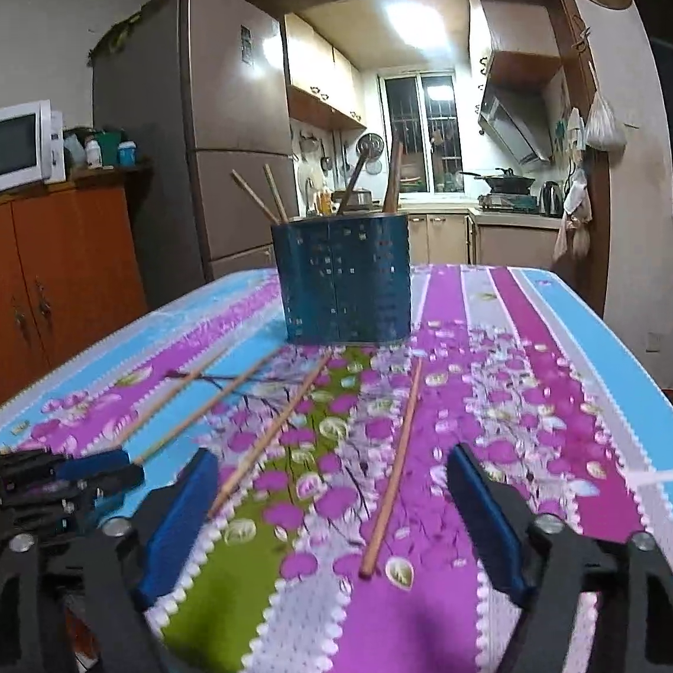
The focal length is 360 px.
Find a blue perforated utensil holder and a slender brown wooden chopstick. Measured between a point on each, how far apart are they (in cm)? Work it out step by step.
Blue perforated utensil holder: at (342, 268), depth ≈ 36.3 cm
Slender brown wooden chopstick: at (368, 561), depth ≈ 15.6 cm
Gap across the image ≈ 19.2 cm
Depth gap = 36.3 - 15.6 = 20.7 cm
Total distance = √(gap across the image² + depth gap²) = √(19.2² + 20.7²) = 28.2 cm
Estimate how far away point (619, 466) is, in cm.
18.0
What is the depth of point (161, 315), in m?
0.623
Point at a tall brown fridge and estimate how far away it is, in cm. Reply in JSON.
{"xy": [194, 81], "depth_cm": 78.4}
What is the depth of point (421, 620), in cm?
12.7
